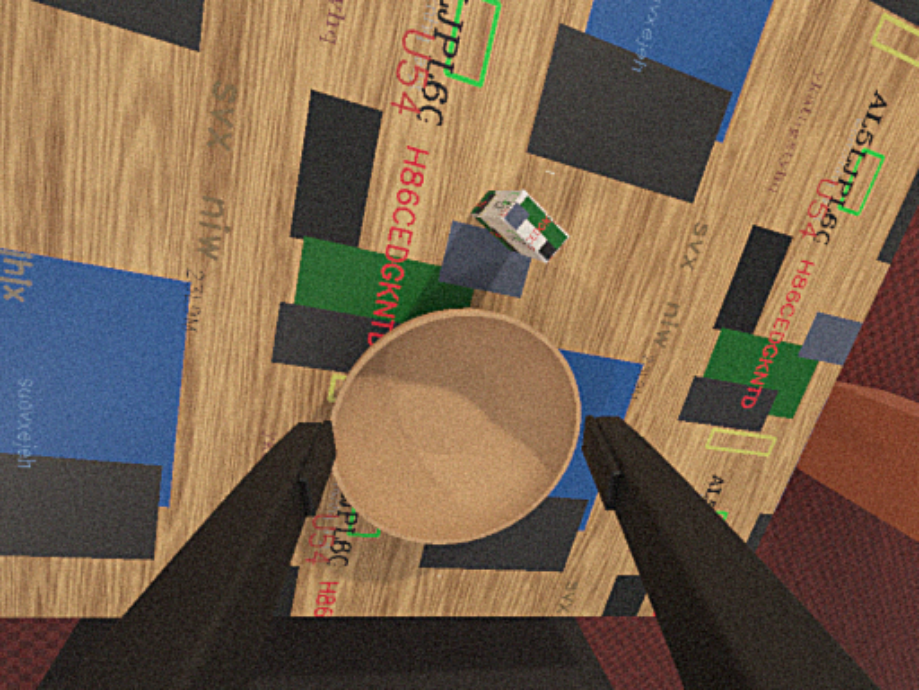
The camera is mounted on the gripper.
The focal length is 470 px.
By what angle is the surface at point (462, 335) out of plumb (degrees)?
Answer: 59
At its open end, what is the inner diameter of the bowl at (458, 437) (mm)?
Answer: 145
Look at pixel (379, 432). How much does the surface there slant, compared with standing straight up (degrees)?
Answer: 64
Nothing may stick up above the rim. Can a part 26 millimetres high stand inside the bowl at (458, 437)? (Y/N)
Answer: Y
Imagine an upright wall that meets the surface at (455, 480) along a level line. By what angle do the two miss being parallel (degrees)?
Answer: 62
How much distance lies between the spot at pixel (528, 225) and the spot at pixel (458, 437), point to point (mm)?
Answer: 155
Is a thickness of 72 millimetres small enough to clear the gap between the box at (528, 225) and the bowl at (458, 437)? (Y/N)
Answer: N
